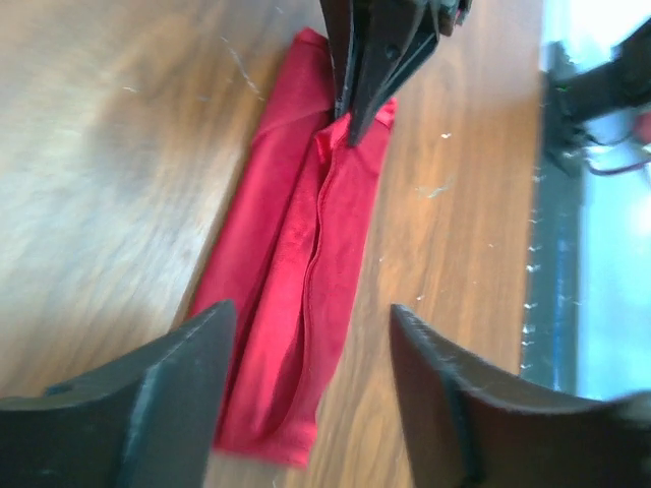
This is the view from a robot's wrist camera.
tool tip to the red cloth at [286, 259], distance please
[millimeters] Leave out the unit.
72

